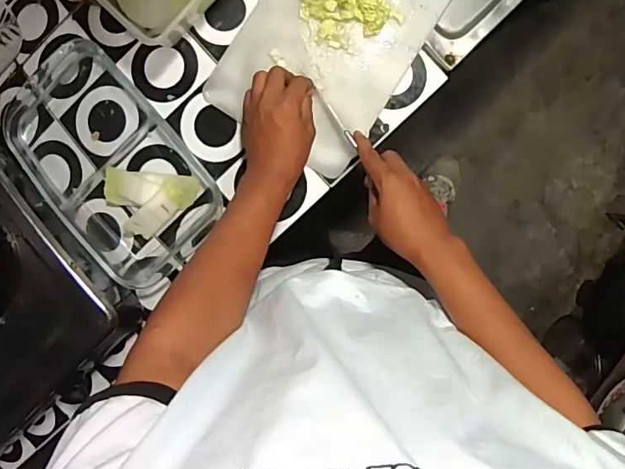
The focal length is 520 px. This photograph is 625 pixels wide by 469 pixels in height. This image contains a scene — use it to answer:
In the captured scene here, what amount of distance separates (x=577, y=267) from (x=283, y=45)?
1277mm

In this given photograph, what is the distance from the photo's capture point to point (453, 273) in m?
0.480

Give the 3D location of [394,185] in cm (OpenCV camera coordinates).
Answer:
(8.4, -5.0, 52.3)

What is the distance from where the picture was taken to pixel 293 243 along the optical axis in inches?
53.76

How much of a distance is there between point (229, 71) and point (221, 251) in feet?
0.810

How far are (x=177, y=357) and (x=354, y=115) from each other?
35.8 cm

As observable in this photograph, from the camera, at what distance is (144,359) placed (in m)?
0.372

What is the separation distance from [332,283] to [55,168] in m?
0.383

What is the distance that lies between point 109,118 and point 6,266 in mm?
221

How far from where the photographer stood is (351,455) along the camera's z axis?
0.244 metres

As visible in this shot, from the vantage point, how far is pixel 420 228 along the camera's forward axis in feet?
1.649

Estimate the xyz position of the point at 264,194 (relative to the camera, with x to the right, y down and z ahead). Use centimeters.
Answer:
(-4.8, -3.9, 51.7)

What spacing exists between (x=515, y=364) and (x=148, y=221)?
1.444ft

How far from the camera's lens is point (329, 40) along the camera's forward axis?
0.576 meters

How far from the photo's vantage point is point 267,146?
1.726ft

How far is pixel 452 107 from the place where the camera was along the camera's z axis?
4.672 feet

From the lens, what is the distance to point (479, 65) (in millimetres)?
1381

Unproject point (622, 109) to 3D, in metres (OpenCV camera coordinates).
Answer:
(0.990, -0.364, 1.395)
